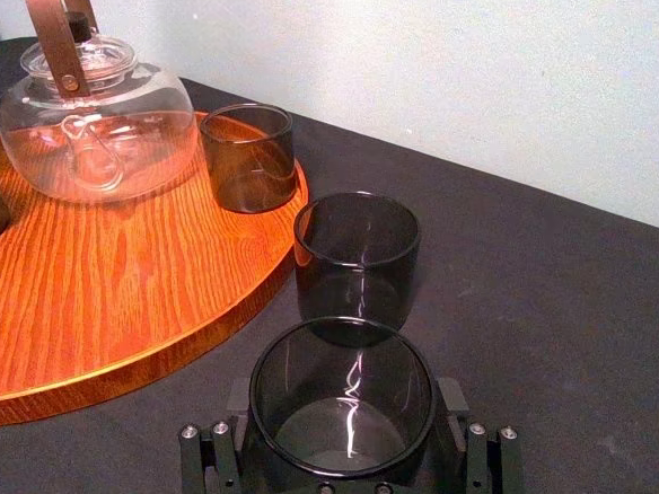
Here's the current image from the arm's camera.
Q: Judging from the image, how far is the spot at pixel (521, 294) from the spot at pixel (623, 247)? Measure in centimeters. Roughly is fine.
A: 10 cm
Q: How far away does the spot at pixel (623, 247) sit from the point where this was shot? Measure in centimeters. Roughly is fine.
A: 30 cm
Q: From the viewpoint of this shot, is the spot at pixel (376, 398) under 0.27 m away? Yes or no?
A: yes
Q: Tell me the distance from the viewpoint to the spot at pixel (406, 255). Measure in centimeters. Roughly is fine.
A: 21 cm
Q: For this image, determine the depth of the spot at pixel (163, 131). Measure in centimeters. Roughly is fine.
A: 33 cm
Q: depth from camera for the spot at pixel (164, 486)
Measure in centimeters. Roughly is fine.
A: 18 cm
